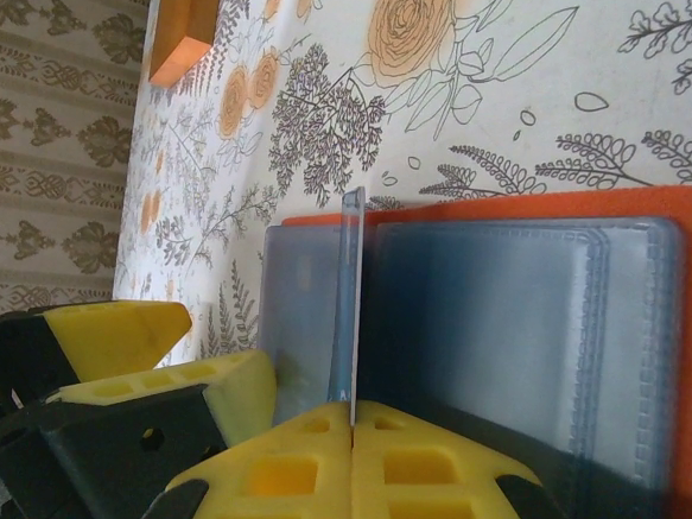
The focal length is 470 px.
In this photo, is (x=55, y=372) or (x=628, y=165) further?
(x=55, y=372)

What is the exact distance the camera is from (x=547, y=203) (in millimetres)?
82

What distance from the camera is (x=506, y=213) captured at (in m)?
0.089

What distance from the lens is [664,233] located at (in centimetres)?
6.4

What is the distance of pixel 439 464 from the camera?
0.237ft

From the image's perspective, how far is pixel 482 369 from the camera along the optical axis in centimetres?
8.7

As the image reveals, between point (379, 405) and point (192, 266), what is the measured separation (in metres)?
0.221

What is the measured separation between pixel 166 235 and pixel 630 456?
1.105 feet

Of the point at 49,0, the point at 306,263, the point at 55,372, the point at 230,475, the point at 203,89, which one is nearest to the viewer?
the point at 230,475

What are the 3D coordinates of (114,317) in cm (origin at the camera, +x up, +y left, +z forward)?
(-2.8, 11.0, 22.1)

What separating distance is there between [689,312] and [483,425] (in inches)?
1.54

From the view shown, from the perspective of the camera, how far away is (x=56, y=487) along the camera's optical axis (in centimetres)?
10.7

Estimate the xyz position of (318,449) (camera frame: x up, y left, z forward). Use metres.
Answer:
(-0.029, 0.004, 0.072)

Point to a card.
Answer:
(348, 310)

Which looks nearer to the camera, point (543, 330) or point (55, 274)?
point (543, 330)

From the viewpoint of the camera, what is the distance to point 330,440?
0.246 ft

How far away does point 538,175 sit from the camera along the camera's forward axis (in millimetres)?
93

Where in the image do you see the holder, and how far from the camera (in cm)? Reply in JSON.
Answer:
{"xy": [520, 207], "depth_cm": 8.7}

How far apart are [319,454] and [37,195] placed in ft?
2.065
